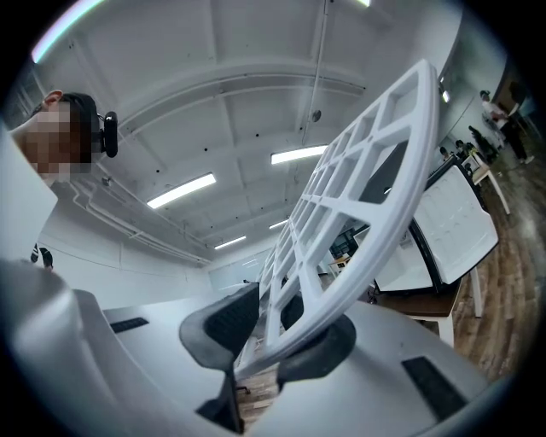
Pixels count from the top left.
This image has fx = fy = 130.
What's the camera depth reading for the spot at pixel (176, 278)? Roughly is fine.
It's about 3.2 metres away.

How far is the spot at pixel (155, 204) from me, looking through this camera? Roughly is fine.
Maybe 1.7 metres.

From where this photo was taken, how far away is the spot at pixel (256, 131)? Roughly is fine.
2.3 metres.

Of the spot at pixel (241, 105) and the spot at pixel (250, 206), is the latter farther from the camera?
Yes.

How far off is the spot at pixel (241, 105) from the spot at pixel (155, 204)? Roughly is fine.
Straight line: 2.2 metres.

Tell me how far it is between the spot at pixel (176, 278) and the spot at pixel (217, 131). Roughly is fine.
My estimate is 4.1 metres.

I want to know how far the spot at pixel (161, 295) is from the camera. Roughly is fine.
Roughly 2.4 metres.

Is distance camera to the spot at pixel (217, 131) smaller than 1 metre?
No.

